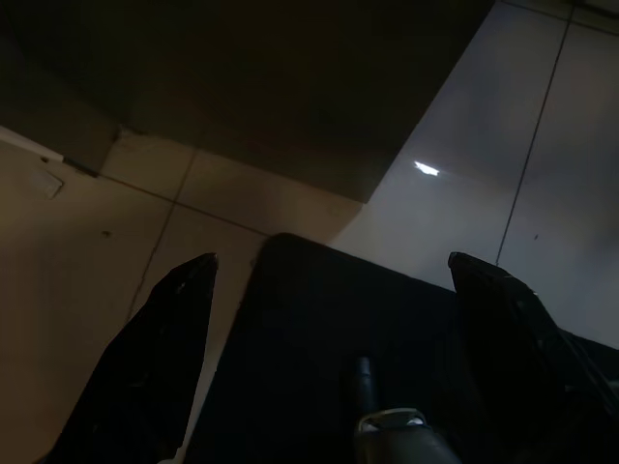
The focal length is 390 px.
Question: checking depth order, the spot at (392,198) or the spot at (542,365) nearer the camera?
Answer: The spot at (542,365) is nearer.

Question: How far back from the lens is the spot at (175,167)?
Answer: 752 mm or so.

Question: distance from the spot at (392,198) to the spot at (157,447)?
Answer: Estimated: 682 mm.

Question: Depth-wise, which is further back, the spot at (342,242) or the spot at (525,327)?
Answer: The spot at (342,242) sits farther back.

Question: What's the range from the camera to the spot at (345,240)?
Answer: Roughly 717 mm from the viewpoint.

